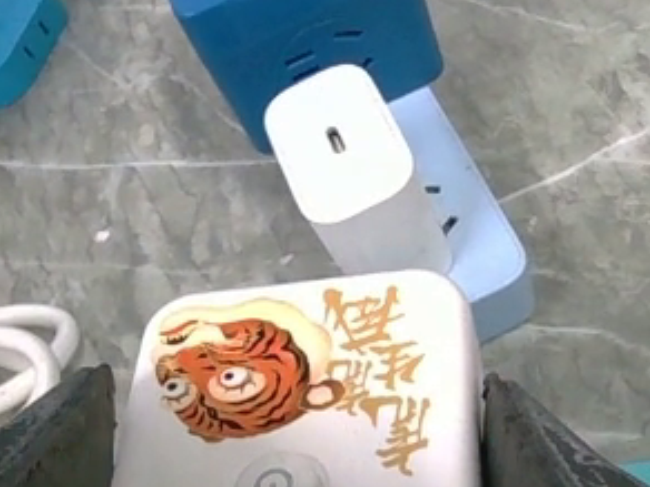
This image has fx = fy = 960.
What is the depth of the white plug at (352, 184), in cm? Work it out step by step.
True size ≈ 2.7 cm
Edges: (299, 207), (412, 159)
Apparent size = √((412 - 299)² + (207 - 159)²) = 123 px
Depth = focal length × true size / apparent size = 960 × 2.7 / 123 = 21.1 cm
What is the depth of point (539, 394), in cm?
25.0
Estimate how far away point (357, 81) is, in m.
0.23
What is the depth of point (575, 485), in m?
0.10
